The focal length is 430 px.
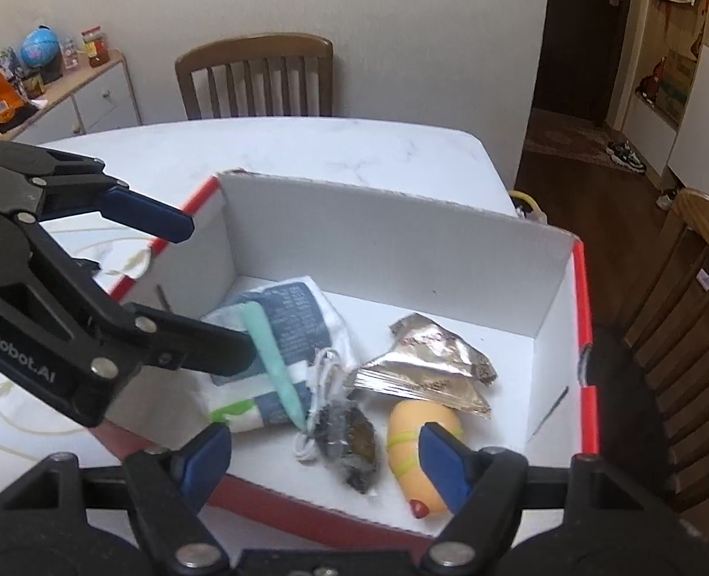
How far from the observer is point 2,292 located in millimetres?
87

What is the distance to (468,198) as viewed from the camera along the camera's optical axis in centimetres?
49.3

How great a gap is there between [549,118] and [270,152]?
8.653 feet

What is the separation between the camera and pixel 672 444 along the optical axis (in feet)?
1.90

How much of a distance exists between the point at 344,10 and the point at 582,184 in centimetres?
159.5

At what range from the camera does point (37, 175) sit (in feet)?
0.49

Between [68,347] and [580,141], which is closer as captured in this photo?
[68,347]

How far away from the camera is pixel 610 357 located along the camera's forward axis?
2.342 ft

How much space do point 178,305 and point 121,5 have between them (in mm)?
1290

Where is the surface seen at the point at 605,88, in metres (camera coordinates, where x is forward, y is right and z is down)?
(2.416, 1.769, -1.437)

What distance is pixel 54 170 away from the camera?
16.9cm

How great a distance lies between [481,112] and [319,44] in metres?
0.53

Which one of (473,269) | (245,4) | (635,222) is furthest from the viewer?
(635,222)

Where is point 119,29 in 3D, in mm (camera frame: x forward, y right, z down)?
(1052, -728, -860)

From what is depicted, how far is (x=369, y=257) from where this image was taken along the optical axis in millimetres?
339

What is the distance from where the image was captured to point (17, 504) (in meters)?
0.05

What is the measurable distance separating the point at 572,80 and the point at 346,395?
3031 mm

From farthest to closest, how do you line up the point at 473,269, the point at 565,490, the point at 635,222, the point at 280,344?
the point at 635,222 > the point at 473,269 > the point at 280,344 > the point at 565,490

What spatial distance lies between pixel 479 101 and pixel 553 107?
1861 millimetres

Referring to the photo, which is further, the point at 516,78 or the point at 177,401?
the point at 516,78

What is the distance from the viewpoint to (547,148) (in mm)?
2251

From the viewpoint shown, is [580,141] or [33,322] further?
[580,141]

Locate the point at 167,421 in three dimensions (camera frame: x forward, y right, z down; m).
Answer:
(0.280, -0.135, 0.095)
